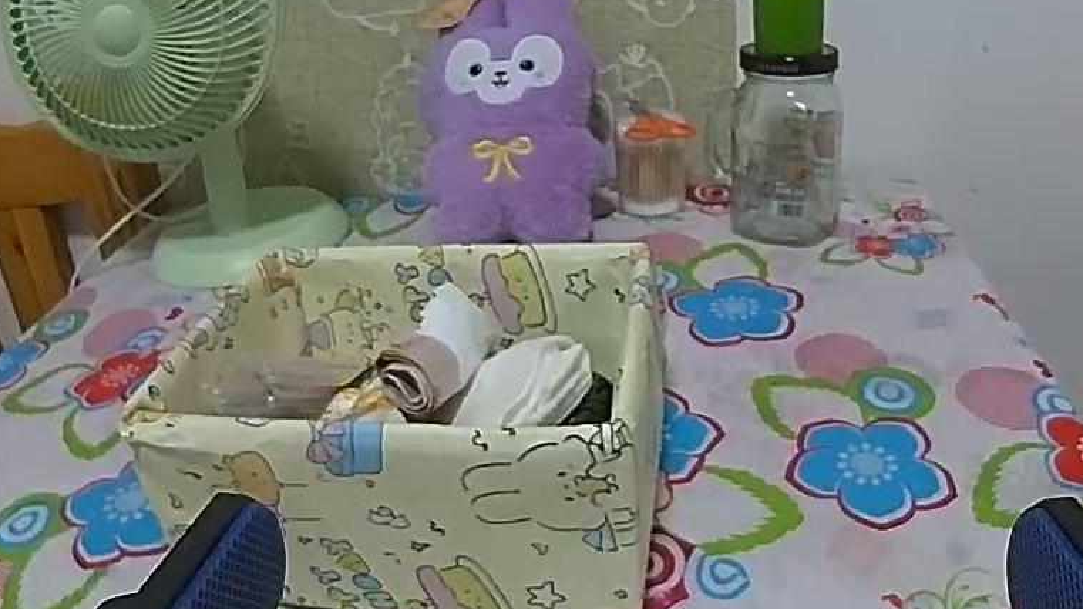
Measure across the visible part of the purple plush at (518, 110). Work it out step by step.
Real size ≈ 12.9 cm
Edges: (422, 114), (588, 108)
Apparent size = sqrt((588 - 422)^2 + (114 - 108)^2) = 166 px
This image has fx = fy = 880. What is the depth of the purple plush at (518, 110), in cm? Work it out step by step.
Depth = focal length * real size / apparent size = 880 * 12.9 / 166 = 68.4 cm
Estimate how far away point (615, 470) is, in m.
0.28
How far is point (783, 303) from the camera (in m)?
0.56
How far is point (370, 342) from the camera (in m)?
0.43
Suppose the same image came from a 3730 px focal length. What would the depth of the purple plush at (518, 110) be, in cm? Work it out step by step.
Depth = focal length * real size / apparent size = 3730 * 12.9 / 166 = 289.9 cm
